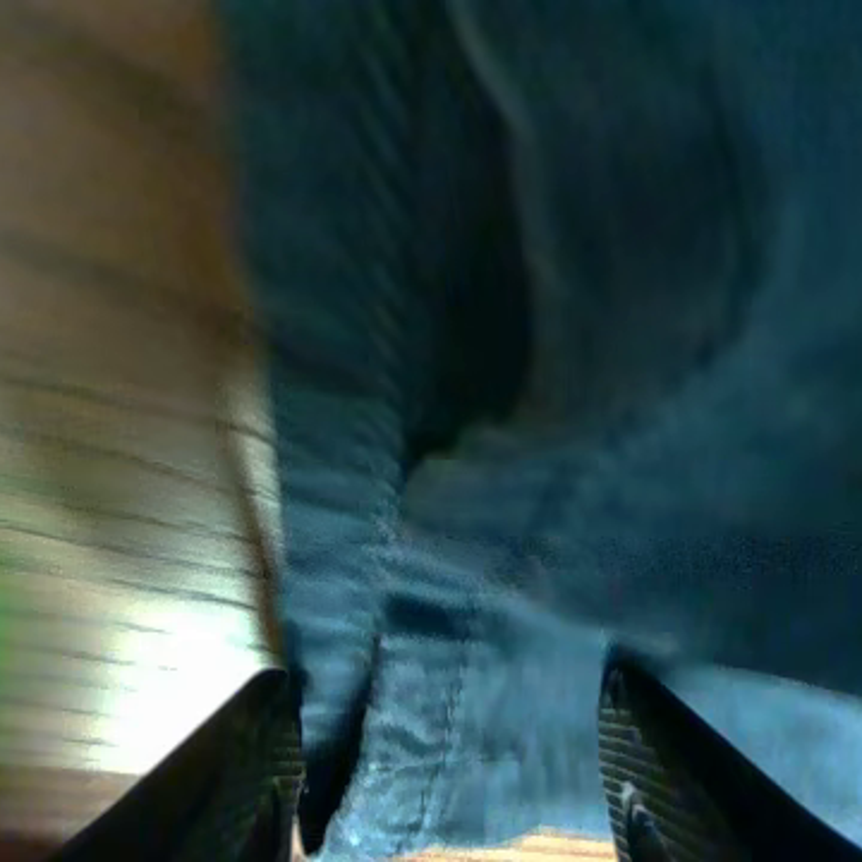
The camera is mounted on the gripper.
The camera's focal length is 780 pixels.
[INFO] hand lateral shift for the navy fabric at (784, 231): right 30 mm
[INFO] the navy fabric range from camera: 68 mm
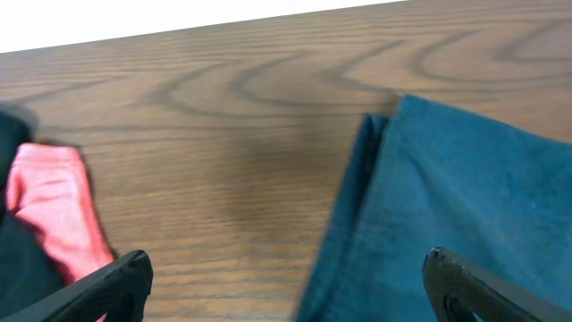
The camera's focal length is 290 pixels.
[INFO] hand lateral shift for the coral-red cloth garment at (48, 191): left 227 mm
[INFO] the coral-red cloth garment range from camera: 273 mm
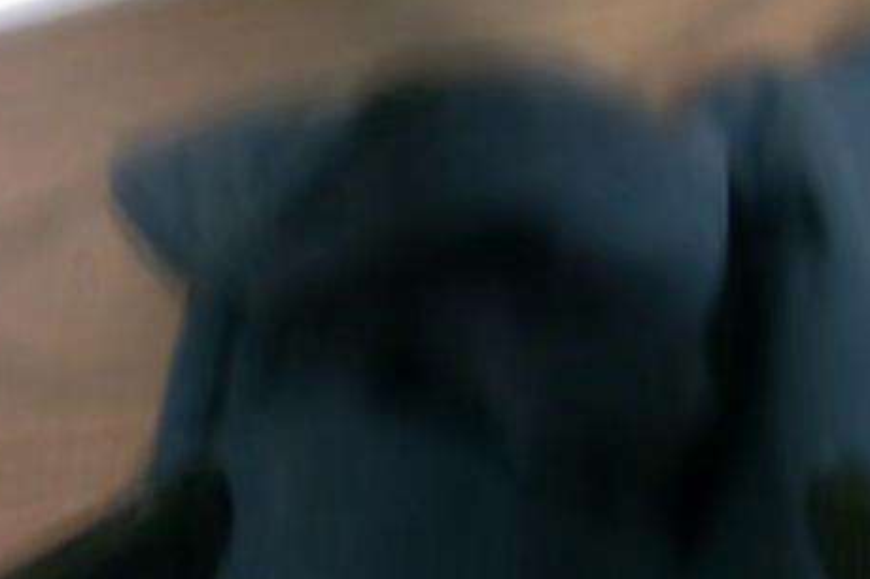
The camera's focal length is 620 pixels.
[INFO] hand lateral shift for the navy fabric at (574, 315): right 15 mm
[INFO] the navy fabric at (574, 315) range from camera: 174 mm
